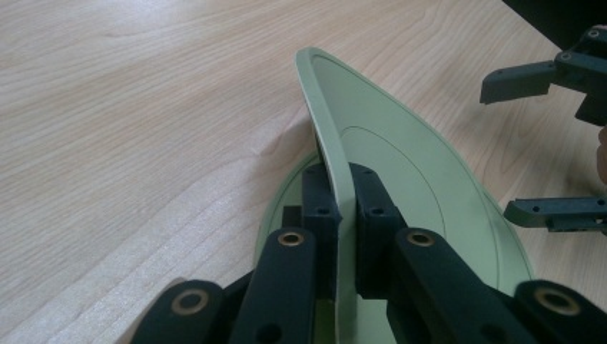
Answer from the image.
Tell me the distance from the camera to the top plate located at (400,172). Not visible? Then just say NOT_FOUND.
0.170 m

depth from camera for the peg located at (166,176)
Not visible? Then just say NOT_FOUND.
NOT_FOUND

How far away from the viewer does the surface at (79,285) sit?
0.118 m

